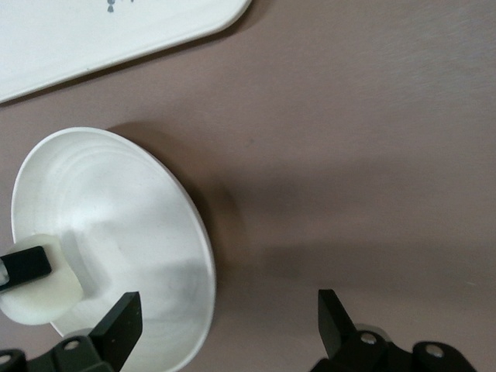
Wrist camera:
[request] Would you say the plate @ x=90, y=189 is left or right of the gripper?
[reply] Left for the plate @ x=90, y=189.
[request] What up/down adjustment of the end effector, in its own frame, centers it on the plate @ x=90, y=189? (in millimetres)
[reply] Go 49 millimetres up.
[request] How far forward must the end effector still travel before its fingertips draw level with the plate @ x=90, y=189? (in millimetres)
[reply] I'd say 83 millimetres.
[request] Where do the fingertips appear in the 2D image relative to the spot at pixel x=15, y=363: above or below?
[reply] The fingertips appear above the spot at pixel x=15, y=363 in the 2D image.
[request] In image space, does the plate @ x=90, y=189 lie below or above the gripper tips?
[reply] In the 2D image, the plate @ x=90, y=189 is above the gripper tips.
